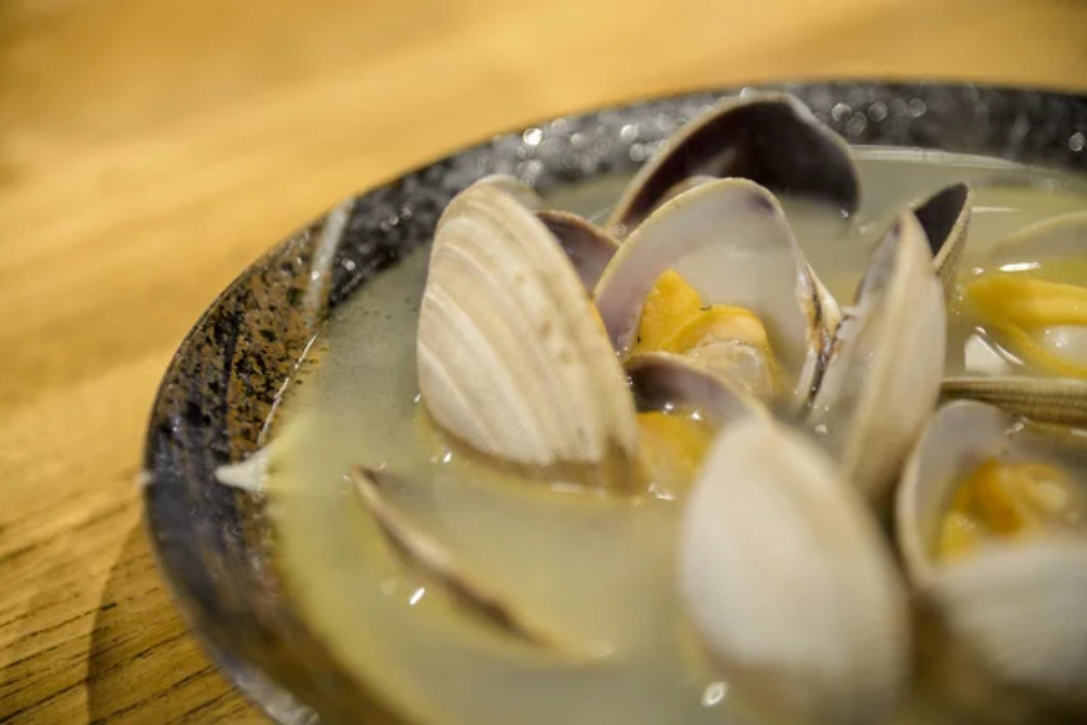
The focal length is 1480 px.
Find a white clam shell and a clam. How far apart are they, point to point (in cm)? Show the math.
White clam shell: at (884, 361), depth ≈ 16.6 cm
Clam: at (519, 341), depth ≈ 18.1 cm
Offset in the image plane ≈ 4.1 cm
Depth offset = 18.1 − 16.6 = 1.5 cm
Straight-line distance = √(offset in the image plane² + depth offset²) = √(4.1² + 1.5²) = 4.4 cm
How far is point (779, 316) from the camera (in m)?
0.206
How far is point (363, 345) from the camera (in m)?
0.225
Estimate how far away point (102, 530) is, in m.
0.217
